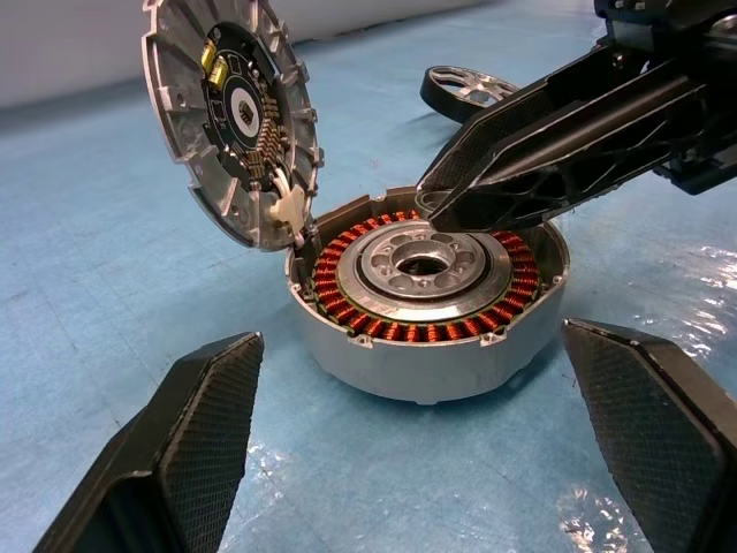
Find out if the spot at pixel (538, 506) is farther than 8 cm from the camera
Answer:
Yes
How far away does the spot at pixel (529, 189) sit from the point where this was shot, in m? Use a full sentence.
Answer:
Measured from the camera, the spot at pixel (529, 189) is 0.121 m away.
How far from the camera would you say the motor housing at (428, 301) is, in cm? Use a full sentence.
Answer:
Measured from the camera, the motor housing at (428, 301) is 14.6 cm away.
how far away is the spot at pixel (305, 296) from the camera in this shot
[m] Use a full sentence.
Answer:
Along the camera's viewing axis, the spot at pixel (305, 296) is 0.159 m out.
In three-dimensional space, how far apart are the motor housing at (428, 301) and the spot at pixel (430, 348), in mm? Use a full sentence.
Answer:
The distance of the motor housing at (428, 301) from the spot at pixel (430, 348) is about 26 mm.
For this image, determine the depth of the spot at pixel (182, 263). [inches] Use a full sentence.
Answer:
Relative to the camera, the spot at pixel (182, 263) sits at a depth of 8.9 in.
